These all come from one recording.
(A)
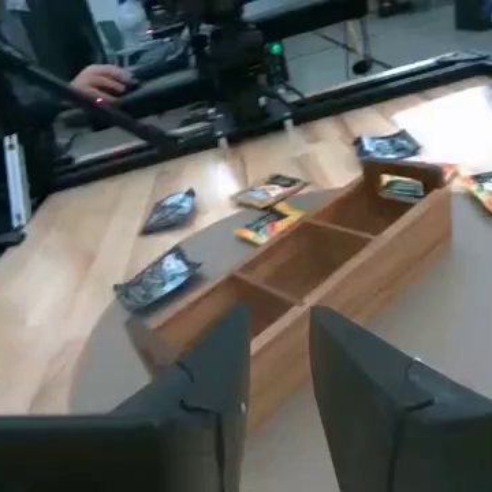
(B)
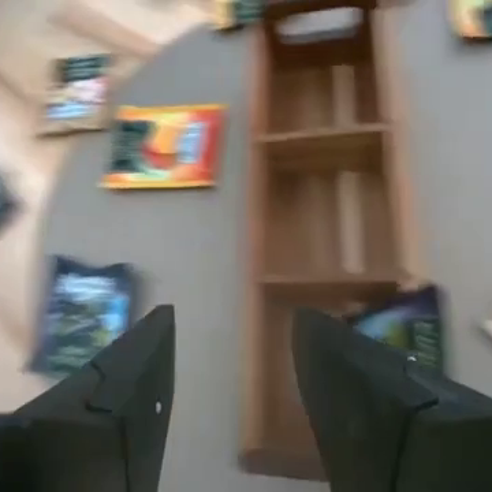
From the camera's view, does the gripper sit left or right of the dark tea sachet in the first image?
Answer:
Right.
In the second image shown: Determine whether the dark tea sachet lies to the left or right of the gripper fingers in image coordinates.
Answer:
Left.
